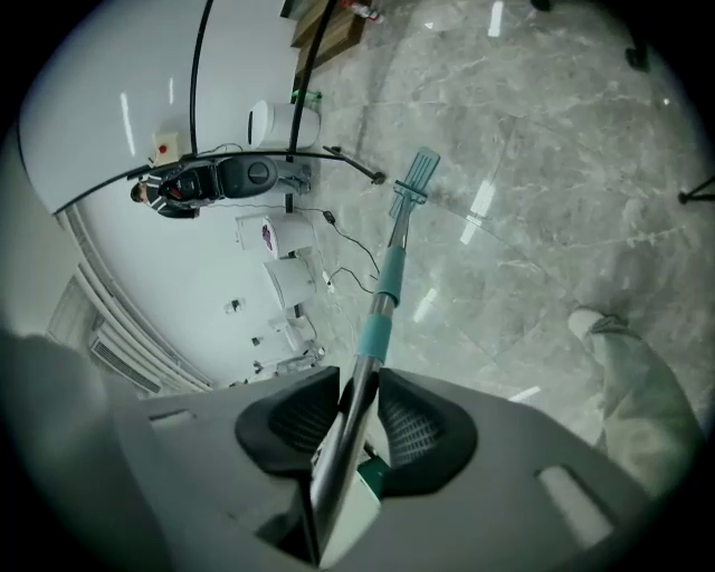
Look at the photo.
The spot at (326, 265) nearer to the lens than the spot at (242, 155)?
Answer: no
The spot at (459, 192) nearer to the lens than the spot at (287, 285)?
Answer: yes
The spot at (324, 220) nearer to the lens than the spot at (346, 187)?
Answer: no
